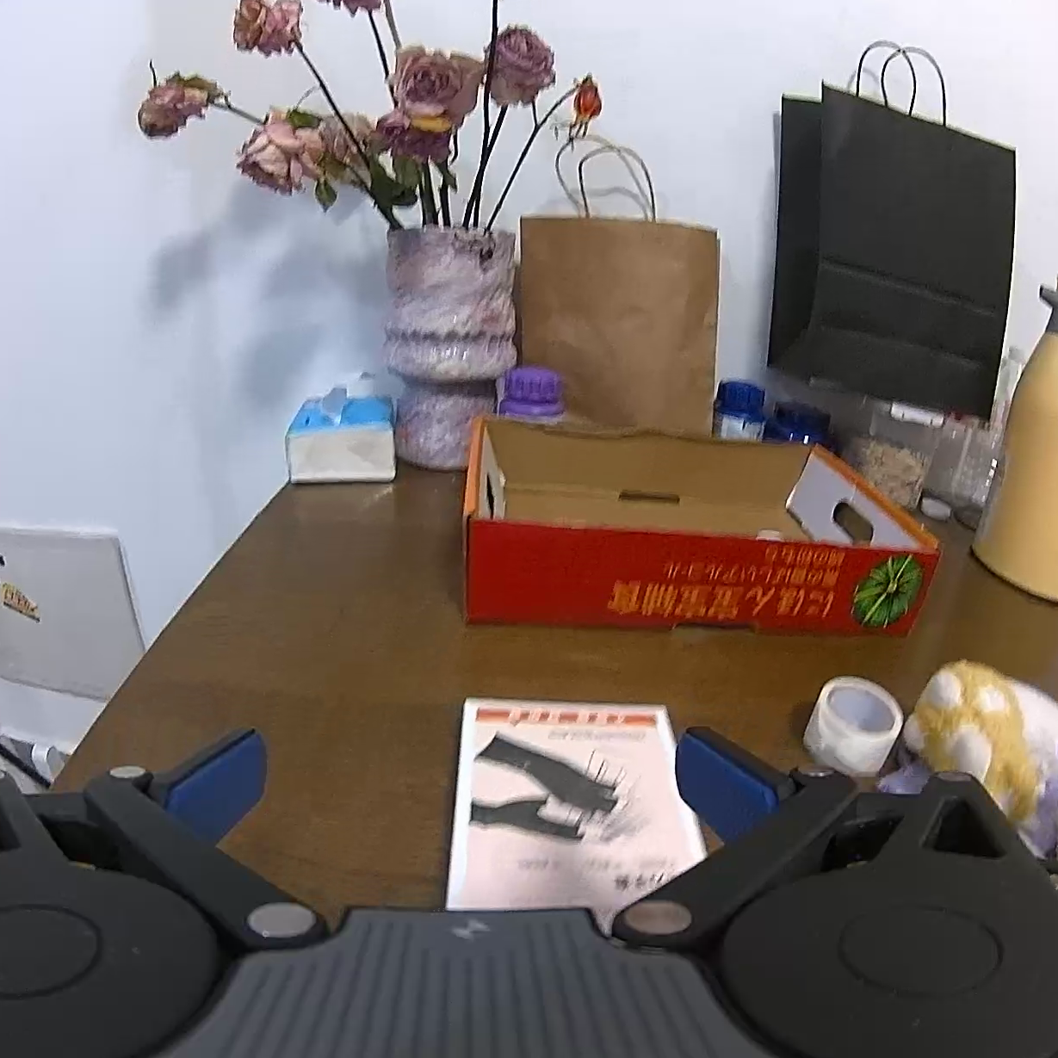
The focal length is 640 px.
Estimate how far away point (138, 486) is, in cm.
80.0
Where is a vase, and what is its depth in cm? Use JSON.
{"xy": [449, 331], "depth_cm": 55.6}
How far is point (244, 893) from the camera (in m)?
0.063
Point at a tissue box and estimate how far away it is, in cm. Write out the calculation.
Location: (335, 441)
Opposite edges: (286, 437), (393, 434)
Apparent span = sqrt((393 - 286)^2 + (437 - 434)^2) = 107 px
Physical span ≈ 10.1 cm
Distance = focal length * physical span / apparent span = 640 * 10.1 / 107 = 60.4 cm
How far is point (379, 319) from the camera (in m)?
0.681
